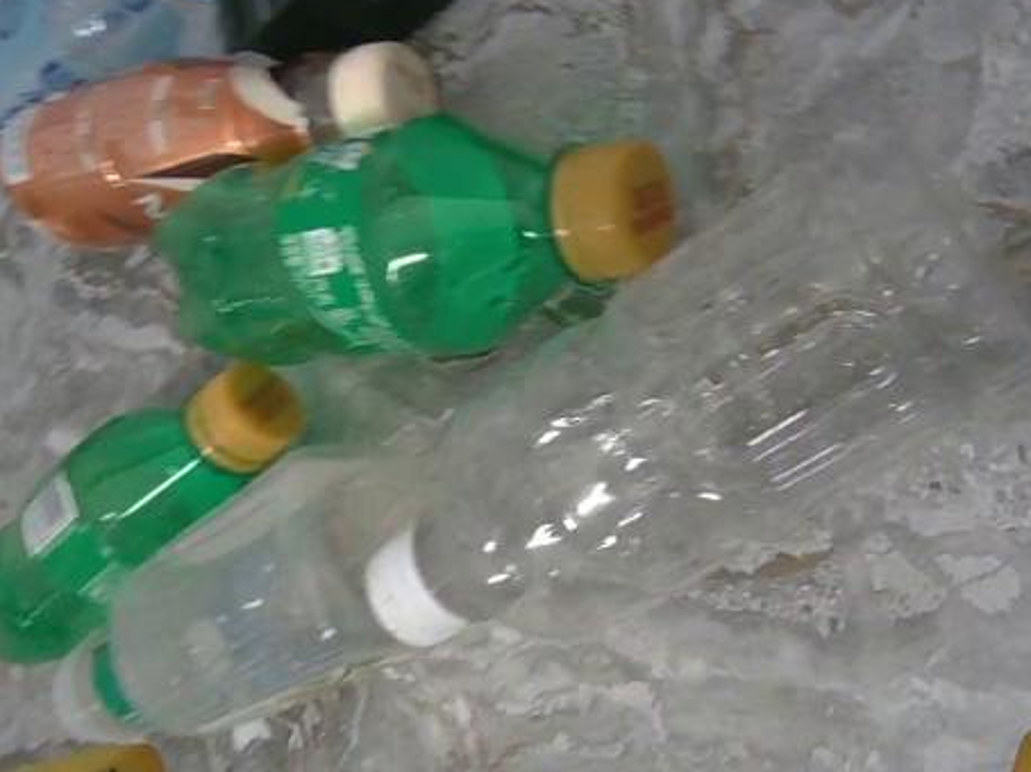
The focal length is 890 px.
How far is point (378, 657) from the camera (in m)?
0.24
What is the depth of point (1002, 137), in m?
0.19
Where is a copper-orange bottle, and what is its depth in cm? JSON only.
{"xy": [107, 155], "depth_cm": 28.9}
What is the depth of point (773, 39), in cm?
21.9
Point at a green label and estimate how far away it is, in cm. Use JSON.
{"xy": [319, 216], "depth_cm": 21.7}
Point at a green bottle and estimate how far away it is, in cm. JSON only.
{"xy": [157, 468], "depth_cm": 27.7}
